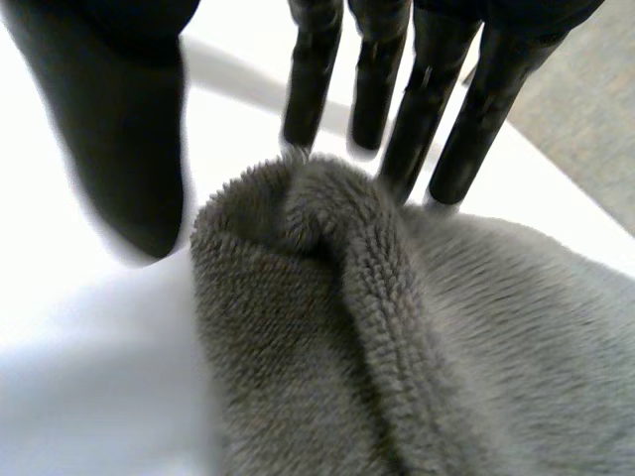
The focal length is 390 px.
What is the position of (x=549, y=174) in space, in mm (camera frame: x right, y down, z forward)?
(376, -97, 621)

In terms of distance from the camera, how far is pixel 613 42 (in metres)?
0.621

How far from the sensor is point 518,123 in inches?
29.14

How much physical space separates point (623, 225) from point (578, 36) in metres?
0.334

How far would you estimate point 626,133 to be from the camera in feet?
1.965

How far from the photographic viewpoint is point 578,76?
65.9 cm

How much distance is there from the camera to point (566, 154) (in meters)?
0.670

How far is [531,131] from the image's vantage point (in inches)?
28.36

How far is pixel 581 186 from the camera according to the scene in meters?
0.647

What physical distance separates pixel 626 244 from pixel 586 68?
31.2cm

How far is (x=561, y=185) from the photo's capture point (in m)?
0.605

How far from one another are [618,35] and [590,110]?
0.383 ft

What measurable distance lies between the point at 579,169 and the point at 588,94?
0.124 metres

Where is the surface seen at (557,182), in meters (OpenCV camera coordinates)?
(0.381, -0.081, 0.608)

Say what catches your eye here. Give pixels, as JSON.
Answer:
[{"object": "towel", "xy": [327, 297]}]
